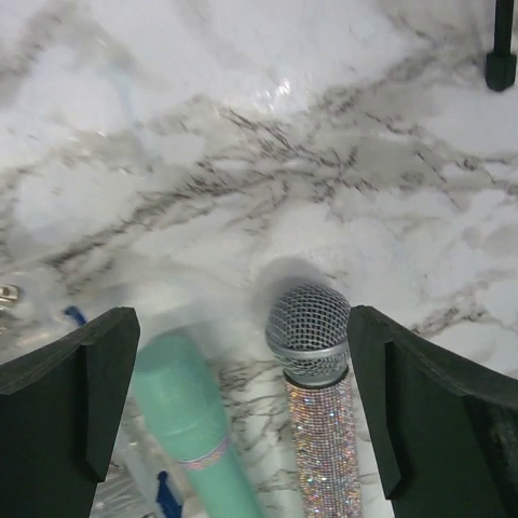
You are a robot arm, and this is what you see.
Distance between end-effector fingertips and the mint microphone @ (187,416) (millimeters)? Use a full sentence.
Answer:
The separation between the fingertips and the mint microphone @ (187,416) measures 104 mm.
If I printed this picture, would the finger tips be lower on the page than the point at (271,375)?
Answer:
No.
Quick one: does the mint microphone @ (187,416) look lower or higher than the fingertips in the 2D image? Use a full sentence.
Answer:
In the 2D image, the mint microphone @ (187,416) appears lower than the fingertips.
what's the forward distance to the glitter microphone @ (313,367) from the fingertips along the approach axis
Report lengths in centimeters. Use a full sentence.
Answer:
For the fingertips to be even with the glitter microphone @ (313,367), the arm must advance 2.0 cm.
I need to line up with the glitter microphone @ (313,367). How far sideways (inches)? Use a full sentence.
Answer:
I need to move sideways to line up with the glitter microphone @ (313,367), and the move is 1.4 in to the right.
